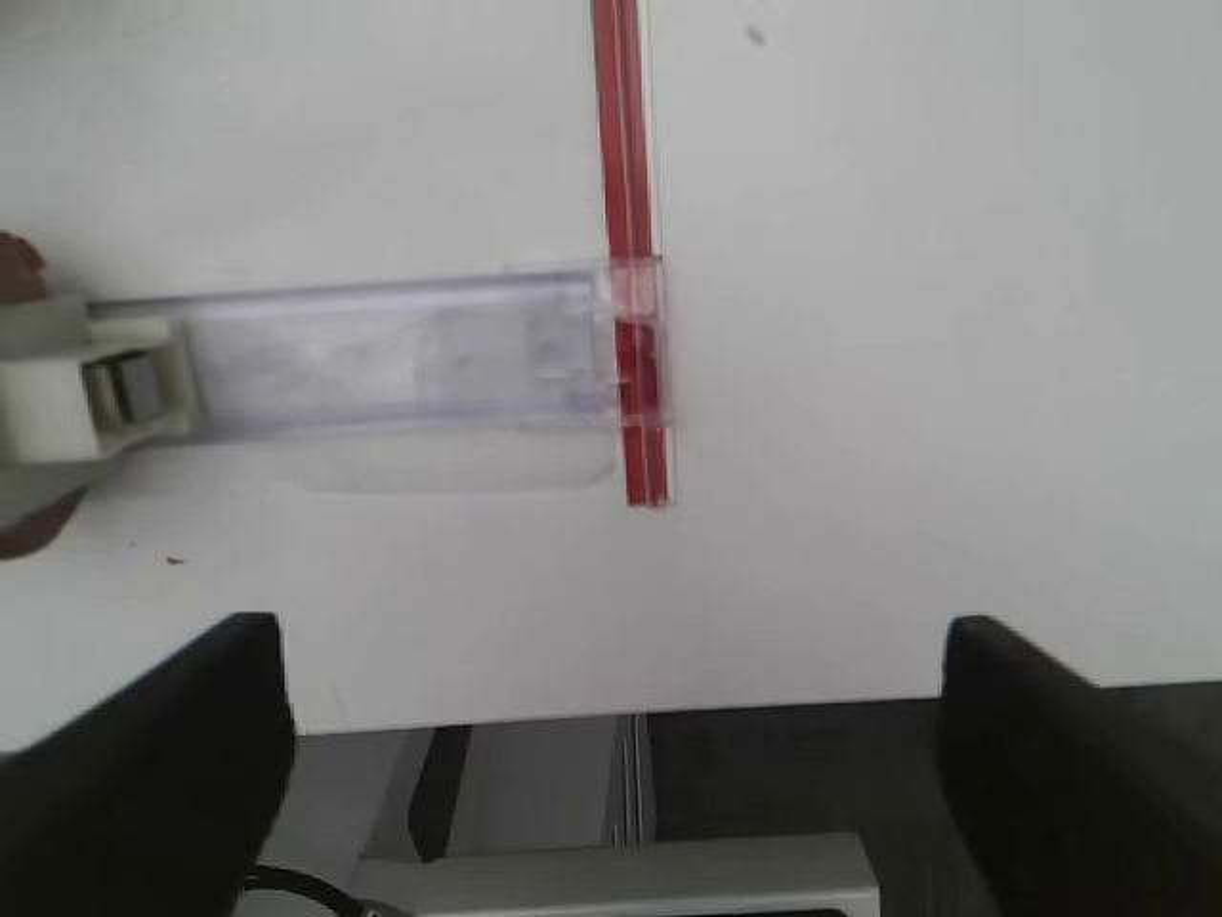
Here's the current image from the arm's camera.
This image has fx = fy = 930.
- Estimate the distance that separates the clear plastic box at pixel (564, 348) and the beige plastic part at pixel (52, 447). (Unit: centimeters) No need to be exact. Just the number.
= 11
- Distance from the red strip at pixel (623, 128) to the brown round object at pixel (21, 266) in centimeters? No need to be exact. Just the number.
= 13
